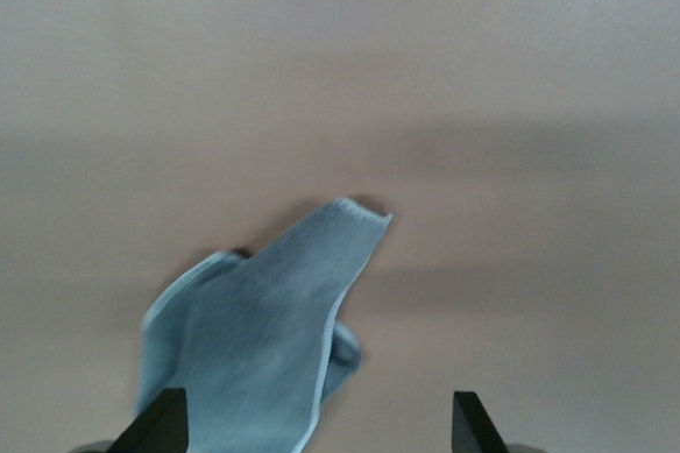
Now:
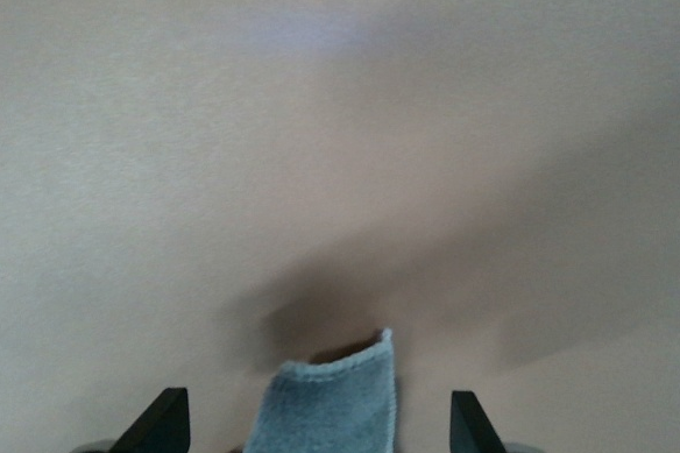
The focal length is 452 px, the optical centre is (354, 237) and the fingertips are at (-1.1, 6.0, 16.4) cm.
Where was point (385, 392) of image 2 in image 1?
[371, 248]
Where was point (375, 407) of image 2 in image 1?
[359, 254]
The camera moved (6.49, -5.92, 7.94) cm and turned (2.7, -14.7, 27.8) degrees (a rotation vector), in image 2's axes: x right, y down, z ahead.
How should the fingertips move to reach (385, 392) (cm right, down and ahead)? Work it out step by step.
Match in image 1: (371, 248)
Lens distortion: small
With the camera's turn undone = (371, 248) rotated by (-2.7, 14.7, -27.8) degrees = (495, 231)
Parallax in y = 231 - 392 = -161 px
Pixels from centre = 231 - 237 = -6 px
Depth = (focal length * move down - pixels from centre * move ahead) / parallax = (452 * (-5.92) - (-6) * 7.94) / (-161) = (-2675.84 - (-47.64)) / (-161) = -2628.2 / (-161) = 16.3 cm
Right of the camera = (x - centre x) * depth / focal length = (385 - 354) * 16.3 / 452 = 1.1 cm
Down from the camera = (y - centre y) * depth / focal length = (392 - 237) * 16.3 / 452 = 5.6 cm
From the fingertips = (right, down, depth) - fingertips = (1.1, 5.6, 16.3) - (-1.1, 6.0, 16.4) = (2.2, -0.4, -0.1) cm
Between the fingers? maybe
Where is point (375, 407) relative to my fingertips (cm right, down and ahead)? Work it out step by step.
Match in image 1: (359, 254)
Lens distortion: small
With the camera's turn undone = (359, 254) rotated by (-2.7, 14.7, -27.8) degrees = (486, 243)
Parallax in y = 243 - 407 = -164 px
Pixels from centre = 243 - 237 = 6 px
Depth = (focal length * move down - pixels from centre * move ahead) / parallax = (452 * (-5.92) - 6 * 7.94) / (-164) = (-2675.84 - 47.64) / (-164) = -2723.48 / (-164) = 16.6 cm
Right of the camera = (x - centre x) * depth / focal length = (375 - 354) * 16.6 / 452 = 0.8 cm
Down from the camera = (y - centre y) * depth / focal length = (407 - 237) * 16.6 / 452 = 6.2 cm
From the fingertips = (right, down, depth) - fingertips = (0.8, 6.2, 16.6) - (-1.1, 6.0, 16.4) = (1.9, 0.2, 0.2) cm
Between the fingers? yes
